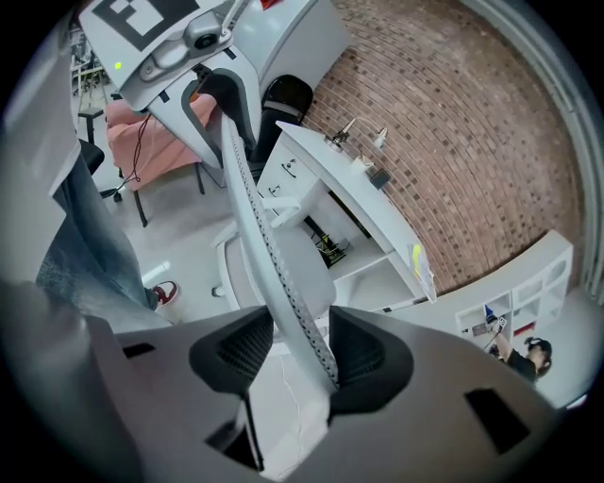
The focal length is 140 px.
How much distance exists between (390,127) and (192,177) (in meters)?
1.605

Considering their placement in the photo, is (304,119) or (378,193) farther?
(304,119)

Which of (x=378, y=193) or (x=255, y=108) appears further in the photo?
(x=378, y=193)

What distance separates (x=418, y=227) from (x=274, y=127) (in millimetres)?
1318

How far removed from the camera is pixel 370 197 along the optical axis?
0.707 meters

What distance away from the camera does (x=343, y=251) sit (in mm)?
1299

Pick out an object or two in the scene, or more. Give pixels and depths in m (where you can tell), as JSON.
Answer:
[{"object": "long white tabletop", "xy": [368, 203], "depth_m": 0.642}, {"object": "brick wall", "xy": [453, 131]}]

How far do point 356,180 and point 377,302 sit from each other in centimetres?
78.1

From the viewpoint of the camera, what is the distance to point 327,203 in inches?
46.00

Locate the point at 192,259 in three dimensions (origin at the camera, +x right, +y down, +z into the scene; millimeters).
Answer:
(-672, 138, 748)

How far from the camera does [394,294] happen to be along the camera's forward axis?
756mm

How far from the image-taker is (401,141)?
29.98 inches

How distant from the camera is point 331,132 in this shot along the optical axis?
0.983 m

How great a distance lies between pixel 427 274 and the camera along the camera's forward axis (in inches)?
22.79

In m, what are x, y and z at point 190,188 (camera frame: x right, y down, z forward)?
(-0.910, -0.401, 0.950)

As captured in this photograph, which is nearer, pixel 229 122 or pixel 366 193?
pixel 229 122

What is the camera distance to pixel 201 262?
2.533ft

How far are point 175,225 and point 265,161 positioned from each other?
81.6cm
